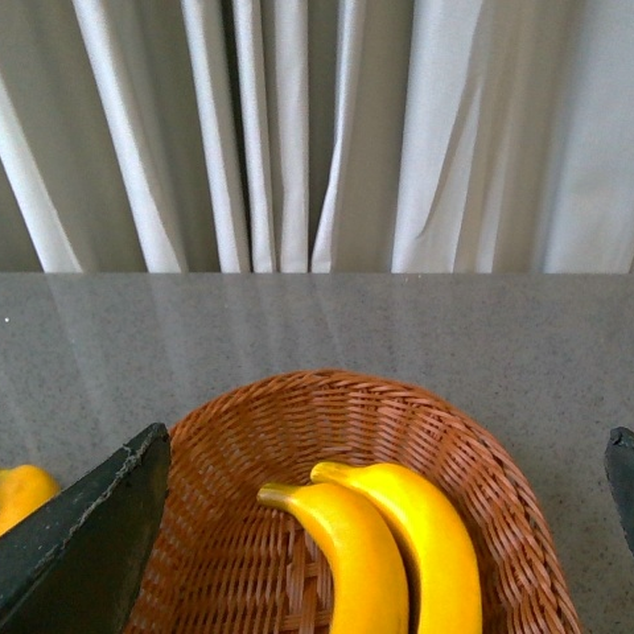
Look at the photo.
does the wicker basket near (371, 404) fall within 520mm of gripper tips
yes
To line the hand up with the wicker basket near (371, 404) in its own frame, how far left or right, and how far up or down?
10mm right and 166mm down
